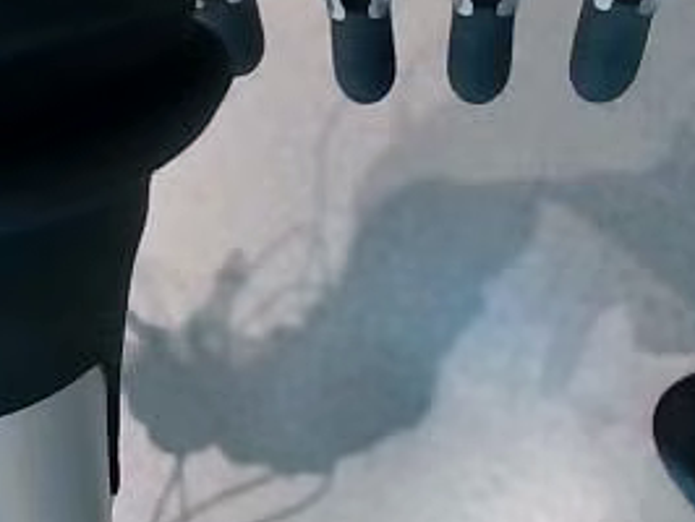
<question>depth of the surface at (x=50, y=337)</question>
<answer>3.9 in</answer>
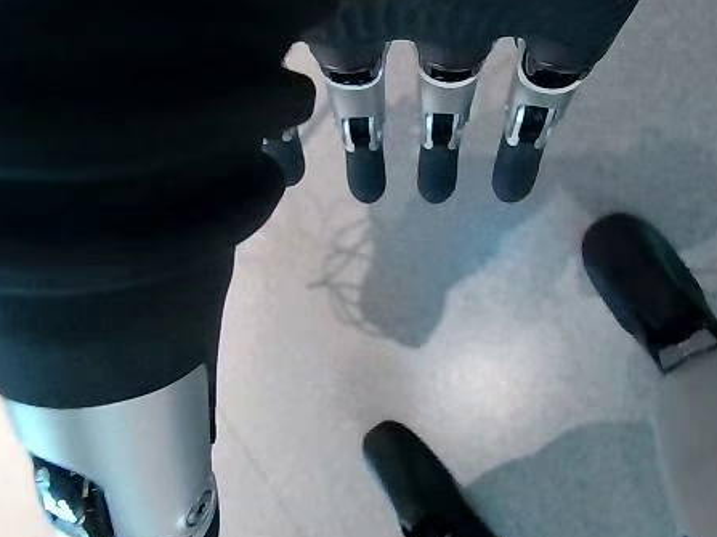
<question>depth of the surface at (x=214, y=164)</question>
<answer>2.7 in</answer>
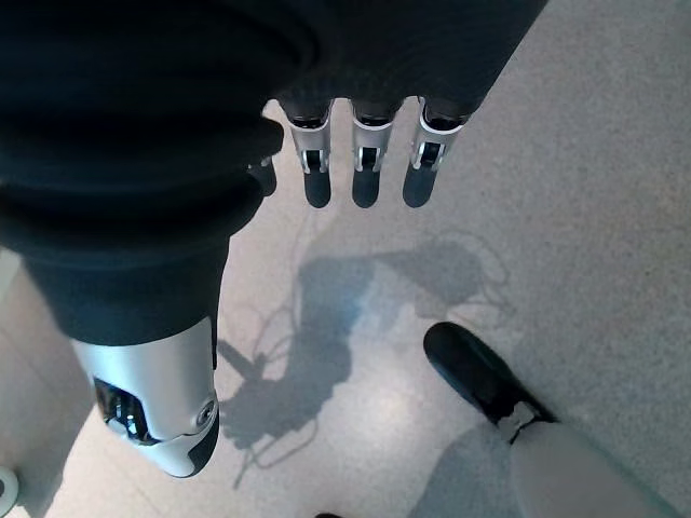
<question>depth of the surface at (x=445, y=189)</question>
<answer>19.8 in</answer>
